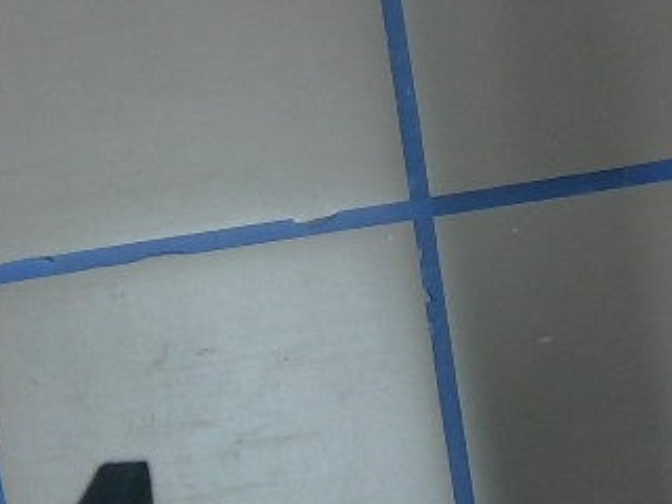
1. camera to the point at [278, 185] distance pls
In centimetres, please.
48.6
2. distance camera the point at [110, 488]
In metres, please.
0.136
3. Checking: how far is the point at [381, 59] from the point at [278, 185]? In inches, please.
3.1
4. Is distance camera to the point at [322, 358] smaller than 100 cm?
Yes.
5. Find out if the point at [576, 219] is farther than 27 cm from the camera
Yes.
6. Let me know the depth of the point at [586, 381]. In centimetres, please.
48.4
